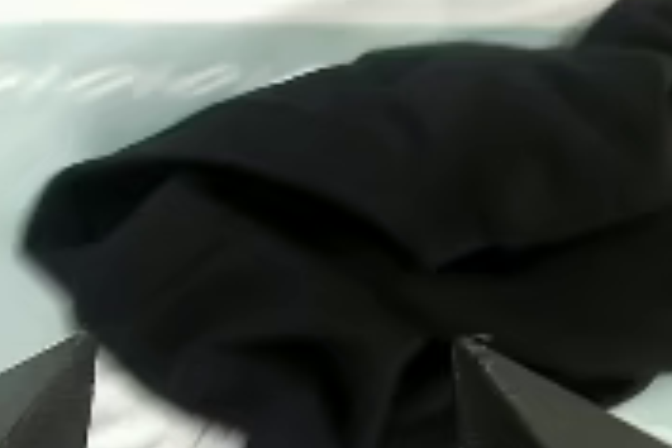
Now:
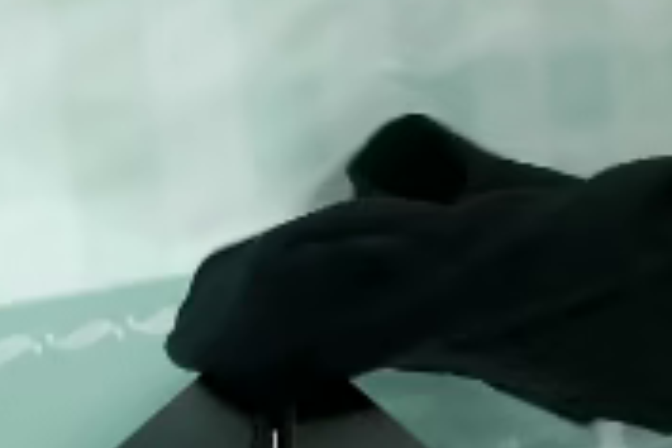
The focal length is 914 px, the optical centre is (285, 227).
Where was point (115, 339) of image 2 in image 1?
[23, 99]
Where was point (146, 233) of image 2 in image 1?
out of view
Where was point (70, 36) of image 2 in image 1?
out of view
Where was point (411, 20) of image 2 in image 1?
out of view
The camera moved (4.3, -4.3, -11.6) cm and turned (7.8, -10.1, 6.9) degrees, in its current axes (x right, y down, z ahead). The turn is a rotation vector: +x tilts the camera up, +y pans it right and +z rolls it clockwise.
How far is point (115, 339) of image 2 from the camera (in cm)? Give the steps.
In image 1: (23, 99)
Lens distortion: small
Without the rotation = (23, 99) rotated by (-7.8, 10.1, -6.9) degrees = (186, 248)
Parallax in y = 248 - 339 = -91 px
Pixels from centre = 248 - 227 = 21 px
Depth = (focal length · move down - pixels from centre · move ahead) / parallax = (914 · (-4.3) - 21 · (-11.6)) / (-91) = (-3930.2 - (-243.6)) / (-91) = -3686.6 / (-91) = 40.5 cm
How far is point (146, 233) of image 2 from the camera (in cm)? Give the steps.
In image 1: out of view, so can't triangulate
Depth ≈ 39.6 cm
